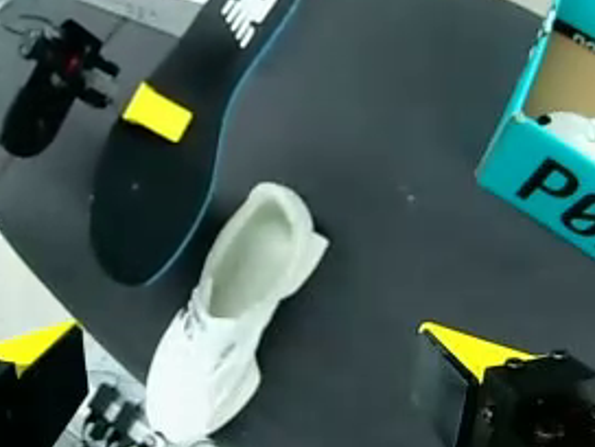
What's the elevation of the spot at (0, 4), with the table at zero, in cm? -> It's 31.4 cm up.
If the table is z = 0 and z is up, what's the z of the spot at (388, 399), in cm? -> Its height is 0.0 cm.
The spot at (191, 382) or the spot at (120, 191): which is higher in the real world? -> The spot at (120, 191) is higher.
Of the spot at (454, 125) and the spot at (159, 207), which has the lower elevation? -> It's the spot at (454, 125).
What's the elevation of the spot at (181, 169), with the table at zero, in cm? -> It's 24.4 cm up.
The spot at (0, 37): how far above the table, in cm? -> It's 30.5 cm up.
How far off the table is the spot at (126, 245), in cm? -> Its height is 22.8 cm.
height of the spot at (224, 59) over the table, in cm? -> It's 26.5 cm up.
